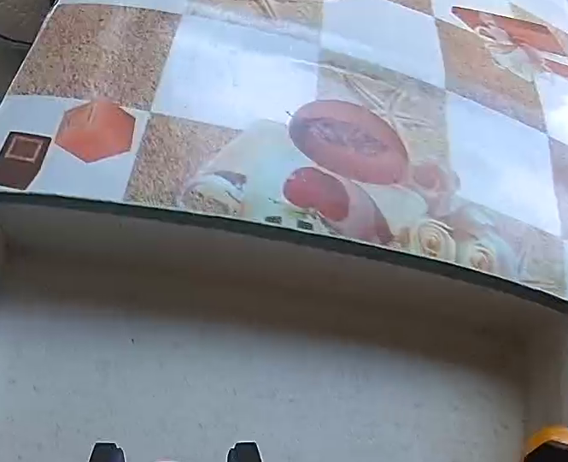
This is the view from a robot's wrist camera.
Q1. Estimate how far from the lens the spot at <553, 358> is. I need it in millimeters.
A1. 182 mm

Q2. The spot at <532, 26>: how much farther than the spot at <543, 332>? I need it in millimeters.
A2. 130 mm

Q3. Less than 70 mm between the lens and the spot at <545, 294>? (yes/no)
A3. No

Q4. Along the viewing direction, how far away is the spot at <342, 112>? I need it in millimeters.
A4. 230 mm

Q5. Tell me how far into the scene the spot at <396, 100> sits, measured from the camera. I need it in millimeters.
A5. 243 mm

